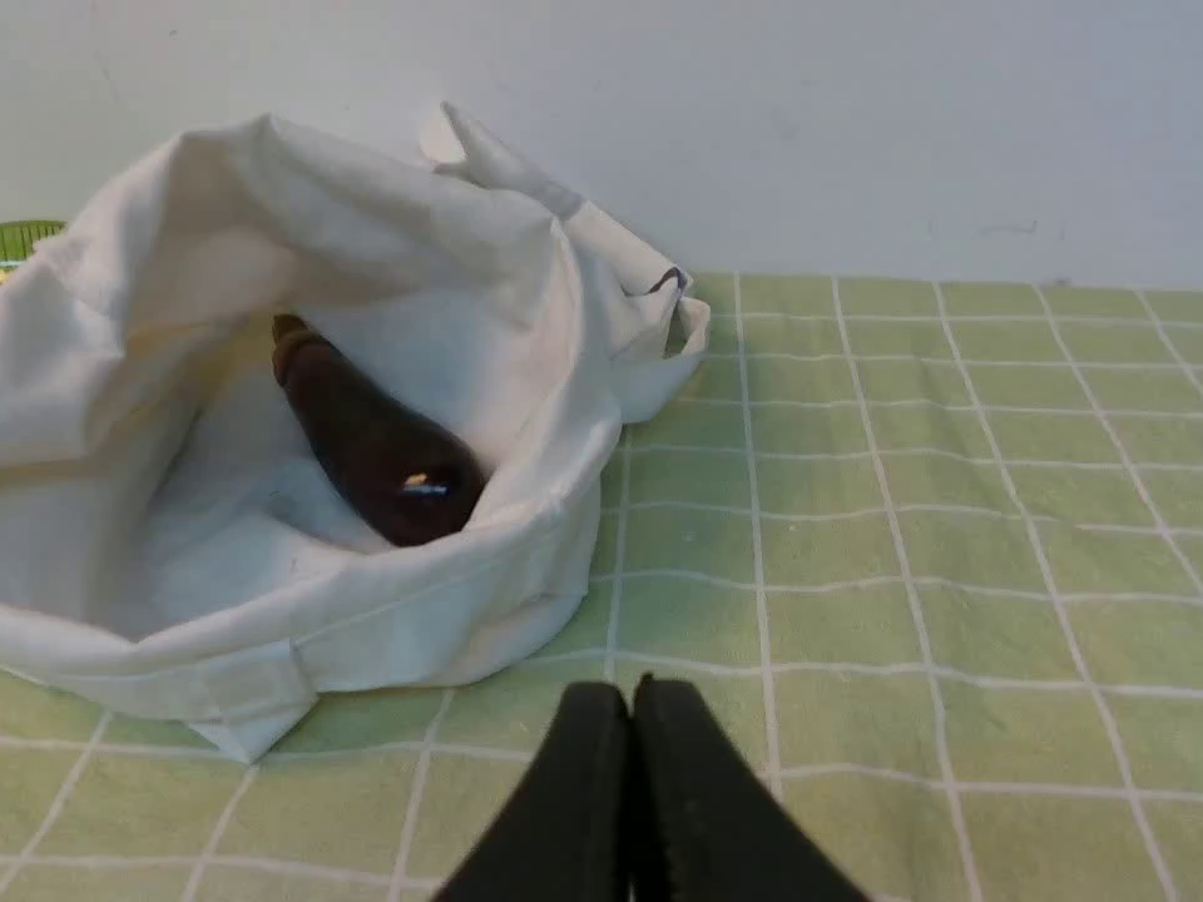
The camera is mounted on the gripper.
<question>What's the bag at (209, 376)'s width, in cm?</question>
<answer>roughly 18.5 cm</answer>
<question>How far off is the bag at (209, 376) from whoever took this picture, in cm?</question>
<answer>roughly 41.5 cm</answer>
